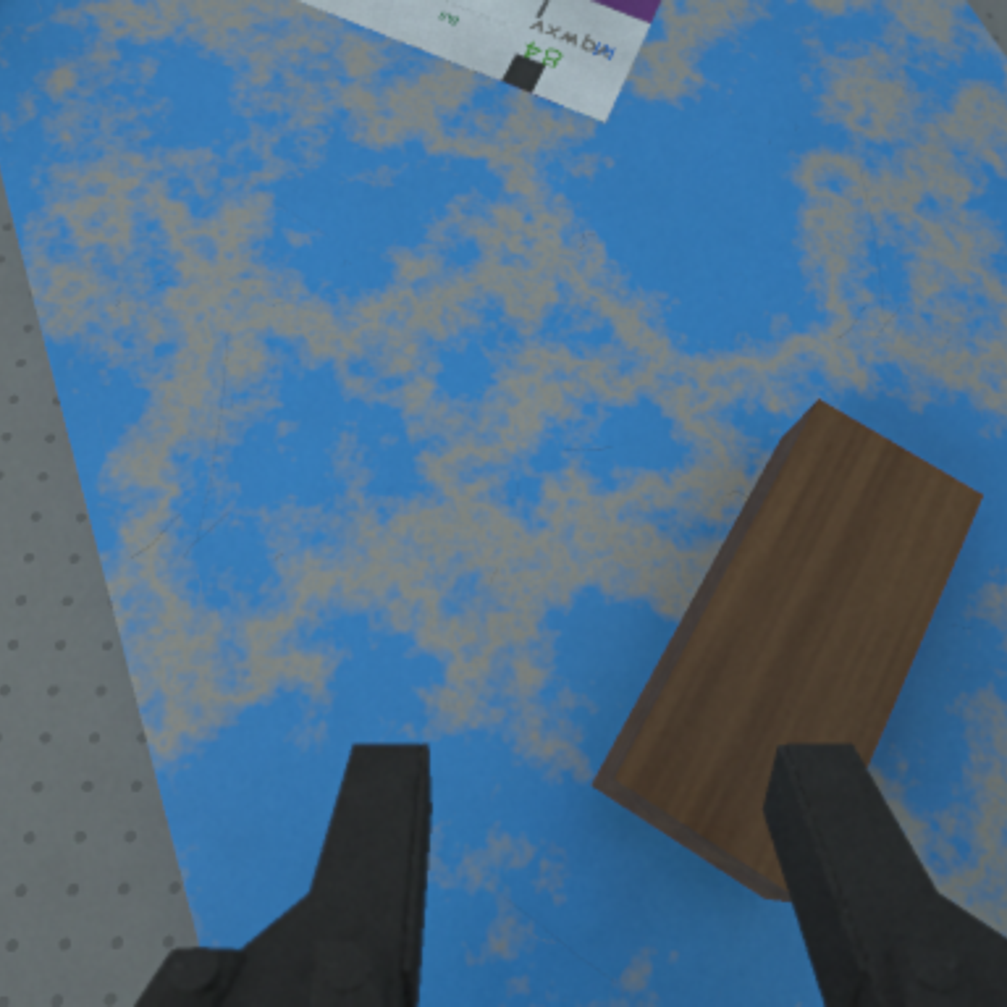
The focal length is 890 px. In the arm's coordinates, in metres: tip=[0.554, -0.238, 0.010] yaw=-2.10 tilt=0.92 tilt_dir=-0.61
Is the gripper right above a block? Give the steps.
Block: at (790, 638)
Spot straight below the gripper: (535, 797)
Offset right in the picture ≈ 0.047 m
Offset up in the picture ≈ 0.029 m
Picture right, in the arm's axes = (cos(yaw), sin(yaw)) = (cos(-2.10), sin(-2.10)) = (-0.505, -0.863)
Picture up, in the arm's axes = (-sin(yaw), cos(yaw)) = (0.863, -0.505)
Move = offset right * picture right + offset up * picture up = 0.047 * (-0.505, -0.863) + 0.029 * (0.863, -0.505) = (0.001, -0.055) m
Target = tip + move = (0.554, -0.238) + (0.001, -0.055) = (0.555, -0.293) m
Distance to move = sqrt(0.001^2 + (-0.055)^2) = 0.055 m
Lined up (within 0.02 m)? 0.055 >= 0.02, so no
